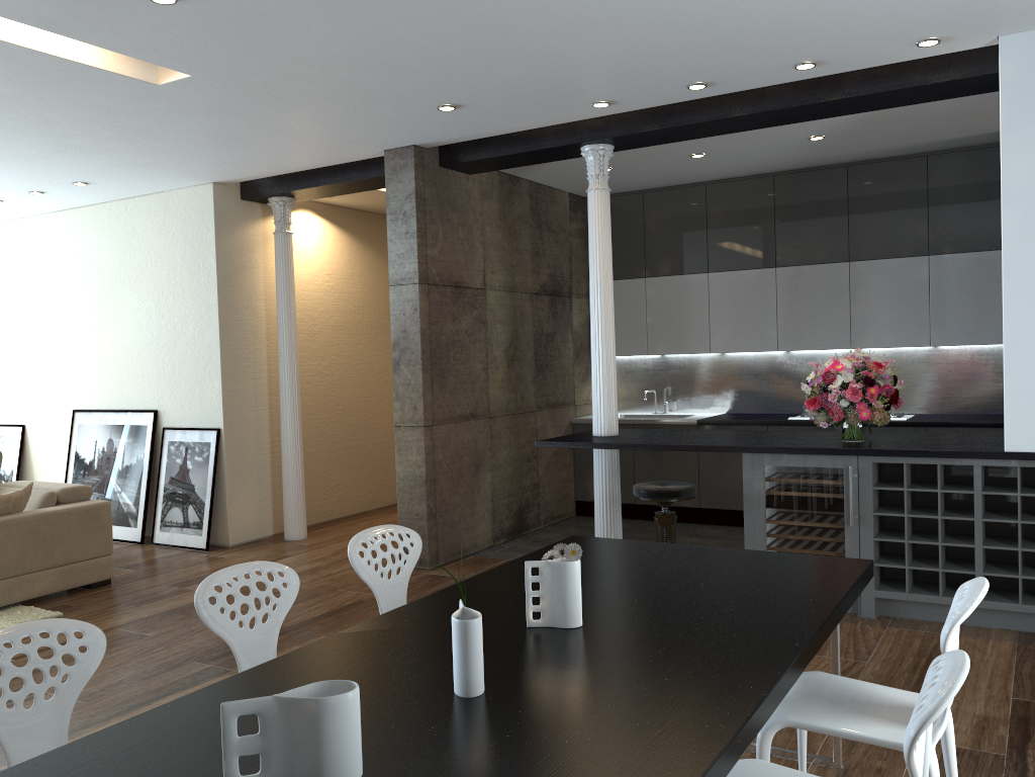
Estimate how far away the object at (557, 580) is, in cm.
253.4
